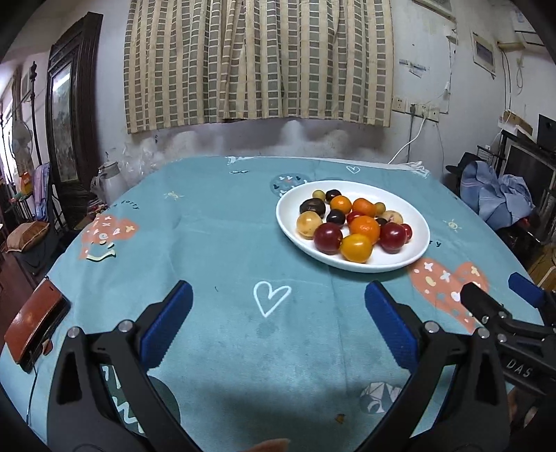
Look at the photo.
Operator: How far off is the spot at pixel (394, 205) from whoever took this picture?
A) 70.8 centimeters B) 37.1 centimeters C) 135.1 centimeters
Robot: B)
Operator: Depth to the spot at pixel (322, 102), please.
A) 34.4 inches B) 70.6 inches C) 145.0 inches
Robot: A)
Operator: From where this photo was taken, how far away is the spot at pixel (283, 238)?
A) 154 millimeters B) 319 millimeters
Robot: B)
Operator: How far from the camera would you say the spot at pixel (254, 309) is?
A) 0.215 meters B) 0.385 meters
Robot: A)
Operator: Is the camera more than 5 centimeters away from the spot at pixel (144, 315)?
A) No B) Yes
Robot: B)
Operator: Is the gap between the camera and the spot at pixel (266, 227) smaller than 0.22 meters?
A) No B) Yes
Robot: A)
